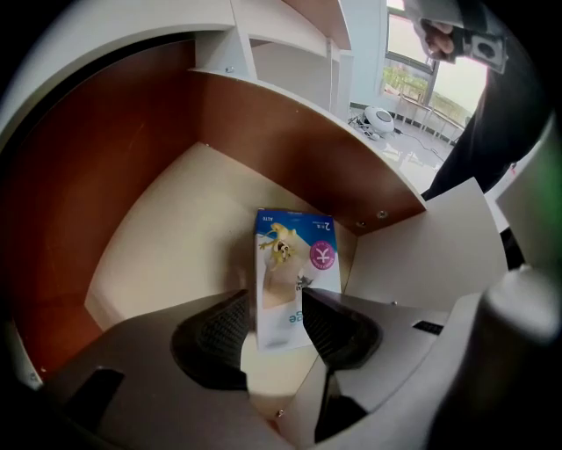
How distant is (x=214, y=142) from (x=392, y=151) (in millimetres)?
1649

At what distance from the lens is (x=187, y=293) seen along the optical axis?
106 millimetres

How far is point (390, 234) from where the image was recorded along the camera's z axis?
12.7cm

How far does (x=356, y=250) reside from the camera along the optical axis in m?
0.17

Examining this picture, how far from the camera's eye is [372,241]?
14.9 centimetres

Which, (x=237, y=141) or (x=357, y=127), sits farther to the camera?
(x=357, y=127)

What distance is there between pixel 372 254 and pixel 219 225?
0.18m

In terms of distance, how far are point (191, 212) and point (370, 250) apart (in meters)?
0.21

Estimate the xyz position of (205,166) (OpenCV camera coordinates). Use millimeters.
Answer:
(-90, -72, 142)

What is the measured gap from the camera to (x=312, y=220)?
0.423 feet

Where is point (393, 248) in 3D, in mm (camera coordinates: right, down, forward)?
(123, 25, 116)

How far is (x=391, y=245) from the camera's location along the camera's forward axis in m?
0.12

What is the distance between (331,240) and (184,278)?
0.492ft

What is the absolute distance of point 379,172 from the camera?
0.303 feet

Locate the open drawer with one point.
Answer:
(168, 238)

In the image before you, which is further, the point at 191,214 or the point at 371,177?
the point at 191,214

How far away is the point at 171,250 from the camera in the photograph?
0.11 metres

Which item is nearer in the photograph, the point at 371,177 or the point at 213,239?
the point at 371,177
